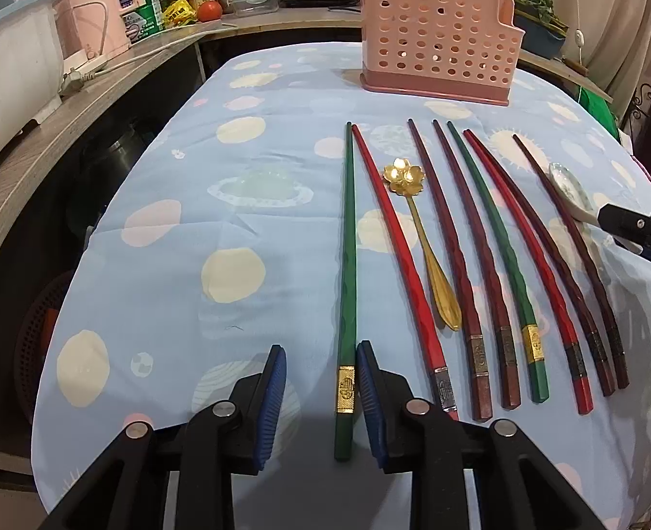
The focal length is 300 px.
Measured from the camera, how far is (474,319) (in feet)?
0.423

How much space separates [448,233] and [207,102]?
0.973 feet

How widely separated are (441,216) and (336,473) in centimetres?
14.7

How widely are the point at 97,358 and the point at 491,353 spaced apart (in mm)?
205

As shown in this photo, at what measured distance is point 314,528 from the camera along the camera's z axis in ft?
0.269

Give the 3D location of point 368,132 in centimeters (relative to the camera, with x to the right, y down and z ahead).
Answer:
(3.5, -10.9, 22.6)

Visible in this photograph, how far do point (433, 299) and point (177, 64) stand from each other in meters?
0.618

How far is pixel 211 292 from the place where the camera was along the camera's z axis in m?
0.145

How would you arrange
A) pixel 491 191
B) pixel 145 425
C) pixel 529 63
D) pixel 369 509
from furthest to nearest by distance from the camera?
1. pixel 529 63
2. pixel 491 191
3. pixel 369 509
4. pixel 145 425

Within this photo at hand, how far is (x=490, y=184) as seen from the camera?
0.190 meters

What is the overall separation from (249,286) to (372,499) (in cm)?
11.4

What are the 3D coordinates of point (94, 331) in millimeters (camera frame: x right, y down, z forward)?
(-135, 38, 131)

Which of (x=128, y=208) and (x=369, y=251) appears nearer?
(x=369, y=251)

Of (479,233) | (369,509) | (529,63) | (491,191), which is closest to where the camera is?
(369,509)

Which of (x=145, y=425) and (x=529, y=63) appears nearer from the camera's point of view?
(x=145, y=425)

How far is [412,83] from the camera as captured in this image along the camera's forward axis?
270mm

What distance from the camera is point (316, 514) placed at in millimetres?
86

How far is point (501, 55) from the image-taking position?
225mm

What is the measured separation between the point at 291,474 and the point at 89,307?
0.152 meters

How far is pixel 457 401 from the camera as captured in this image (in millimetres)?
110

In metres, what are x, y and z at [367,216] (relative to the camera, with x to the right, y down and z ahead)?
(0.024, -0.028, 0.171)

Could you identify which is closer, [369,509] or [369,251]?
[369,509]

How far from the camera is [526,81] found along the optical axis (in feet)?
1.212
